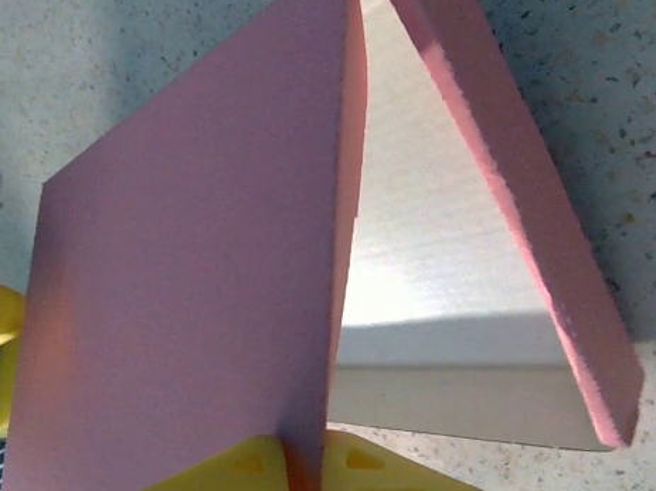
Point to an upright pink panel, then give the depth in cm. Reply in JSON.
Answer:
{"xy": [182, 310], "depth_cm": 12.0}

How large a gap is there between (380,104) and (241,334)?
0.11m

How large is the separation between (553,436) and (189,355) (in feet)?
0.43

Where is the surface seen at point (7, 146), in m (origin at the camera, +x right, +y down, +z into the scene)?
(-0.256, -0.079, 0.428)

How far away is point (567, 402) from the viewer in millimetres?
179

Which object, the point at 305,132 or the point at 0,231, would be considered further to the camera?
the point at 0,231

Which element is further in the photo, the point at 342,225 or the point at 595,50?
the point at 595,50

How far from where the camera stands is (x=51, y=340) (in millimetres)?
172

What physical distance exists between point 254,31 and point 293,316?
6.2 cm

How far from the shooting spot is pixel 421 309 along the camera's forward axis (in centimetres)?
20.4

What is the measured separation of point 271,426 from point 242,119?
0.06m

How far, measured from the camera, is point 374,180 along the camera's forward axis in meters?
0.20

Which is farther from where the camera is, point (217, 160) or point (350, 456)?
point (217, 160)

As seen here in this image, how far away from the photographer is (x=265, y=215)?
10.4 centimetres

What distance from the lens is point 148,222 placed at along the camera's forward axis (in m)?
0.14

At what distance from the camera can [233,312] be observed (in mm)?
107

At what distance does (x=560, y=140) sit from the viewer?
0.520 ft

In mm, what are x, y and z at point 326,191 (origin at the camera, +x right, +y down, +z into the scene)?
(0, -9, 94)
